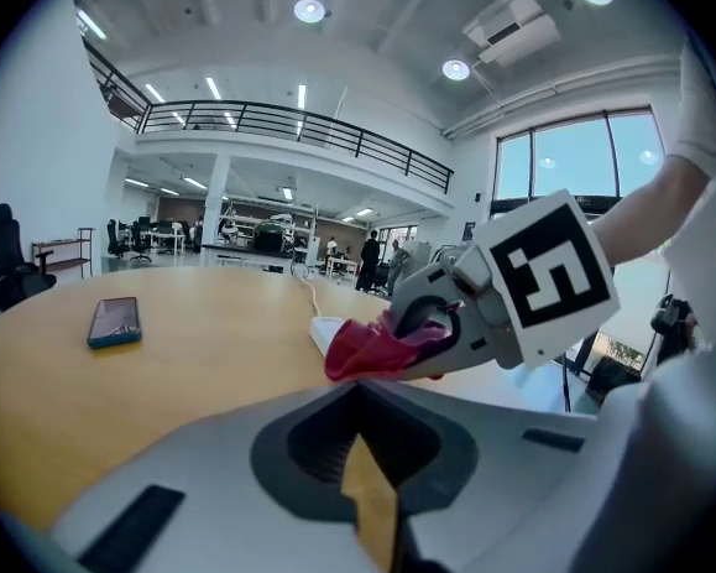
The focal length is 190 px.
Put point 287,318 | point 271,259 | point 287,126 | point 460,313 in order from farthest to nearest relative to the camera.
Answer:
1. point 287,126
2. point 271,259
3. point 287,318
4. point 460,313

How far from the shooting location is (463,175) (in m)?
4.30

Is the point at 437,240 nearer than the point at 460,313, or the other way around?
the point at 460,313

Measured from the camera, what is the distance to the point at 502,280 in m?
0.10

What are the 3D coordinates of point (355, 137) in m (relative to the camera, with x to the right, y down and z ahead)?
(-0.053, -3.488, 3.716)

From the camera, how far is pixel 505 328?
124 mm

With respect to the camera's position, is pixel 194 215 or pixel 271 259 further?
pixel 194 215

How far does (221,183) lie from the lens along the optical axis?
2965 mm

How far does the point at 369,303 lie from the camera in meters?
0.62

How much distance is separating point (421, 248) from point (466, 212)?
1.59 meters

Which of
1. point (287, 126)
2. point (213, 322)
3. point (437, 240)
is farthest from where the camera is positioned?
point (437, 240)

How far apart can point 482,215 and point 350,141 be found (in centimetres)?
351.4

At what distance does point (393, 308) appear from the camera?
0.19m

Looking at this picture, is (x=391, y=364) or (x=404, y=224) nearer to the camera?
(x=391, y=364)

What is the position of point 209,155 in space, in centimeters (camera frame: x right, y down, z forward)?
(-310.4, -276.7, 281.7)

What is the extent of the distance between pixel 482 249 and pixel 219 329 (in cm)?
37.0

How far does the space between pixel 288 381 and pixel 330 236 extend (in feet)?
22.60

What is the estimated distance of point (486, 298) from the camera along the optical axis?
0.419 ft

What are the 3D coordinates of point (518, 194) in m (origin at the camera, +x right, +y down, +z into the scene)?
(3.601, -2.061, 3.186)

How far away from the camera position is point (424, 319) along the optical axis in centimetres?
19.6

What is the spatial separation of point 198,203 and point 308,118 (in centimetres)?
524.8

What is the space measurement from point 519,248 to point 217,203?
4442mm

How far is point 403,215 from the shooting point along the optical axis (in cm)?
610.7
